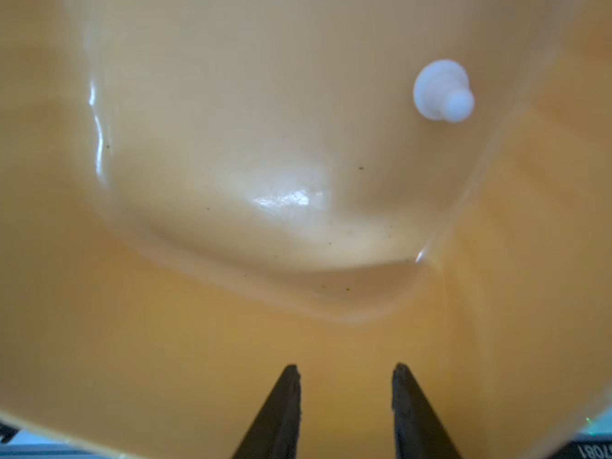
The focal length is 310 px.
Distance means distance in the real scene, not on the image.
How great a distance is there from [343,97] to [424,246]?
72mm

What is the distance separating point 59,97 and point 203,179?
52mm

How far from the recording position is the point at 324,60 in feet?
0.328

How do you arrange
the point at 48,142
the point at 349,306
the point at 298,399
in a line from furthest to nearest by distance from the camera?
1. the point at 349,306
2. the point at 48,142
3. the point at 298,399

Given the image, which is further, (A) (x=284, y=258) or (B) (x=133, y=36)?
(A) (x=284, y=258)

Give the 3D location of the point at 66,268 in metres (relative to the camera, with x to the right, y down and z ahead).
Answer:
(-0.093, 0.014, 0.136)

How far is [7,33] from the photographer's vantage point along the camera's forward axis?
9.9 cm

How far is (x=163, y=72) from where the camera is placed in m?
0.111

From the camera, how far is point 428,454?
0.202 feet

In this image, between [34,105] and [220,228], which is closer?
[34,105]

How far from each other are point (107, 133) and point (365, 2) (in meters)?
0.106

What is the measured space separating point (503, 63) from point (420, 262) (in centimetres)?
8.1

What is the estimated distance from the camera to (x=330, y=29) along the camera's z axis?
9.5 cm

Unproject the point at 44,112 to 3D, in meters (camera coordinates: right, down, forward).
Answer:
(-0.089, -0.039, 0.116)

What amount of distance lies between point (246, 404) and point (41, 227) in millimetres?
101

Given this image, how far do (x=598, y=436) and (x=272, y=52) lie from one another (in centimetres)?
24.8

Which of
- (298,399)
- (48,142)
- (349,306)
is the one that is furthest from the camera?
(349,306)

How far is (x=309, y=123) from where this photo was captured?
11.3 centimetres

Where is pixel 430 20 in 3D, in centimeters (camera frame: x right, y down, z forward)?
(3.9, -6.1, 8.7)

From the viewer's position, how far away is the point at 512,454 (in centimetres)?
8.4

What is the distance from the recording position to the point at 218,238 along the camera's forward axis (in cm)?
14.9

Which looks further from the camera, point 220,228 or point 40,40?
point 220,228

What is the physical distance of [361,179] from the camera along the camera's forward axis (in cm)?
12.4
